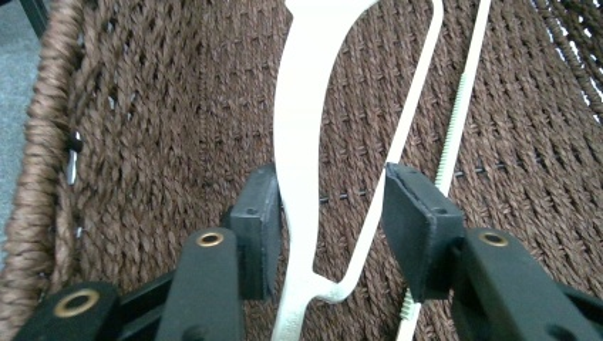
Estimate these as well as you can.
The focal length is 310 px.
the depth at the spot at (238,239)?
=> 7.3 cm from the camera.
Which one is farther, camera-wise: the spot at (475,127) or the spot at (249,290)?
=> I think the spot at (475,127).
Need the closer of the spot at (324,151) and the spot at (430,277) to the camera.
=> The spot at (430,277) is closer to the camera.
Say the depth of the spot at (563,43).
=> About 20.9 cm from the camera.
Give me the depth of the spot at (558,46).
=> The depth is 21.0 cm.
